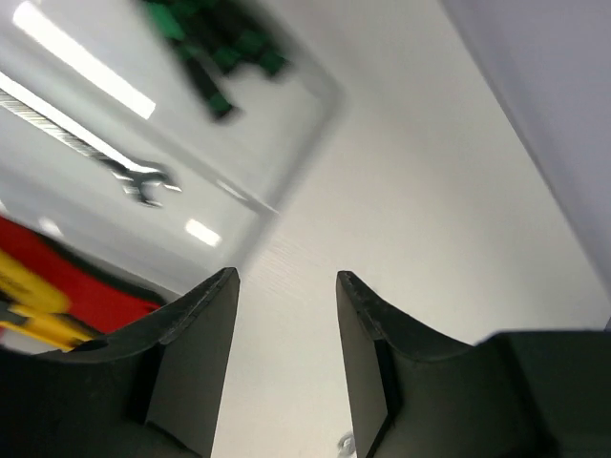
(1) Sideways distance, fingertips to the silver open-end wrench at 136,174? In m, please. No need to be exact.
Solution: 0.10m left
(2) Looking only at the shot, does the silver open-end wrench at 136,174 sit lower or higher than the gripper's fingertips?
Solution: higher
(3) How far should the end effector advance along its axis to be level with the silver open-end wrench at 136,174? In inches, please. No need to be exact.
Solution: 4in
